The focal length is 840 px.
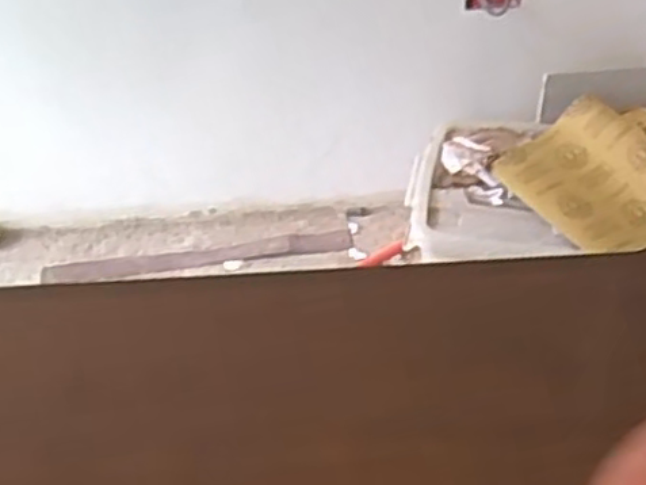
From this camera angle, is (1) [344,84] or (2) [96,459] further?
(1) [344,84]

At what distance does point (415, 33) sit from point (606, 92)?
39.0cm

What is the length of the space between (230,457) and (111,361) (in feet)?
0.421

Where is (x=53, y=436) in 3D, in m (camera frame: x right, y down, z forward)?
(-0.195, 0.141, 0.610)

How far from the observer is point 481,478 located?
572 millimetres

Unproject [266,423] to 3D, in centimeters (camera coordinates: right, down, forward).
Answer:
(-4.2, 13.2, 61.5)

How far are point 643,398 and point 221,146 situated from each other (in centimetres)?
118.9

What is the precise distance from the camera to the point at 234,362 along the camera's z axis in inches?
25.70

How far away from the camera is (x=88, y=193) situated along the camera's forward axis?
5.598 feet

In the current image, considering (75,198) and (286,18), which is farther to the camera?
(75,198)

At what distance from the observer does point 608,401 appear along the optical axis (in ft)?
1.997

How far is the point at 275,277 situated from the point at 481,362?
0.192m

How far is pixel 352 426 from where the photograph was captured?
611 millimetres

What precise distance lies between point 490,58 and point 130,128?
2.397ft

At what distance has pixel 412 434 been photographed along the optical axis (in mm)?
601

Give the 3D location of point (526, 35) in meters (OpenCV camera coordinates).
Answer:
(0.404, -0.410, 1.666)

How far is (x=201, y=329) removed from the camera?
67.5 cm

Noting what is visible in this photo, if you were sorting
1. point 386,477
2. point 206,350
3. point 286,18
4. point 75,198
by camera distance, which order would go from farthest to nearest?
point 75,198 > point 286,18 > point 206,350 > point 386,477

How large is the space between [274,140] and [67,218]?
46.6cm

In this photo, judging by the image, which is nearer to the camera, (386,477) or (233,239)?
(386,477)

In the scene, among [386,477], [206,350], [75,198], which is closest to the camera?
[386,477]

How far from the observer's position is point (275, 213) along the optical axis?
5.768 ft

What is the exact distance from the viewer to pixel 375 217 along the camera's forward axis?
5.745 feet
